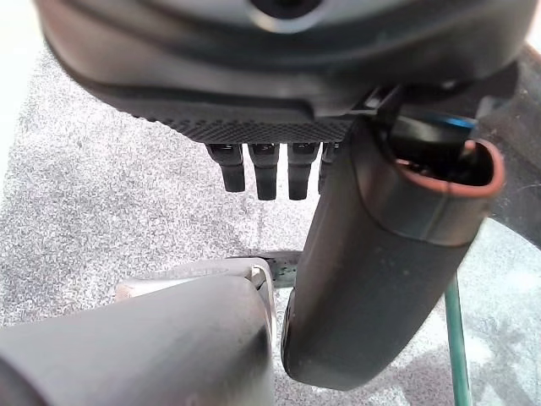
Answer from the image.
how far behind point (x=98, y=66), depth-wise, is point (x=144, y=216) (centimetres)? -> Estimated 45.1 centimetres.
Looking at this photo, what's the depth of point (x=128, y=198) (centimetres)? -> About 50.9 centimetres from the camera.
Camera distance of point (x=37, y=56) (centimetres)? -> Point (x=37, y=56) sits about 60.3 centimetres away.
